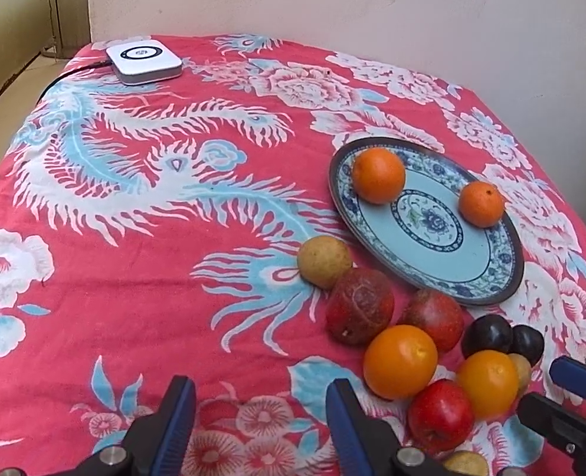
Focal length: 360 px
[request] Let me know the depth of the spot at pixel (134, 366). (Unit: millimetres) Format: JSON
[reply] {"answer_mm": 132}
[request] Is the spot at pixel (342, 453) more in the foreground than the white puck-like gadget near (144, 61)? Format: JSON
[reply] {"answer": true}
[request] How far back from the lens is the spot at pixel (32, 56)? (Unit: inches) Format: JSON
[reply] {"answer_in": 61.5}
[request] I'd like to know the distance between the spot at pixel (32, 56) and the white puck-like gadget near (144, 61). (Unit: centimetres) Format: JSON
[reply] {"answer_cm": 211.6}
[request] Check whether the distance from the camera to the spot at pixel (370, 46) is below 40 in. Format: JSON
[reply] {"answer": true}
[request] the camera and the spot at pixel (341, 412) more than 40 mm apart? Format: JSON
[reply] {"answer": true}
